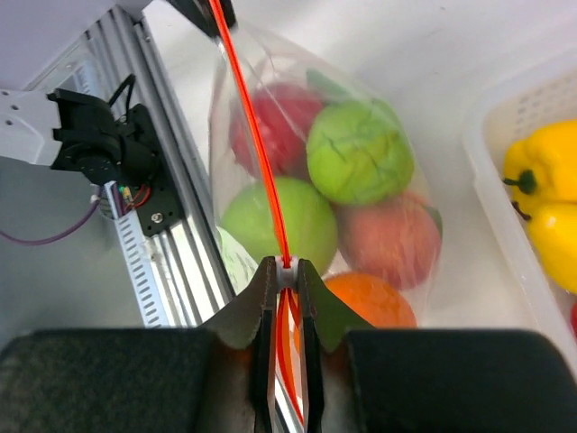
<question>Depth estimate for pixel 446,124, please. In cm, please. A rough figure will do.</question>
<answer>37 centimeters</answer>
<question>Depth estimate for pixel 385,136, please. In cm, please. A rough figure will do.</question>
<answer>23 centimeters</answer>
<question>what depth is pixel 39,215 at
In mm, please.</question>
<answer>591 millimeters</answer>
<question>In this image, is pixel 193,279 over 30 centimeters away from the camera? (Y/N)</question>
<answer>Y</answer>
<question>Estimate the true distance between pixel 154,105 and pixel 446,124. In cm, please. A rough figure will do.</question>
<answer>40 centimeters</answer>
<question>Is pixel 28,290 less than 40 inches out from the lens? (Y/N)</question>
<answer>Y</answer>
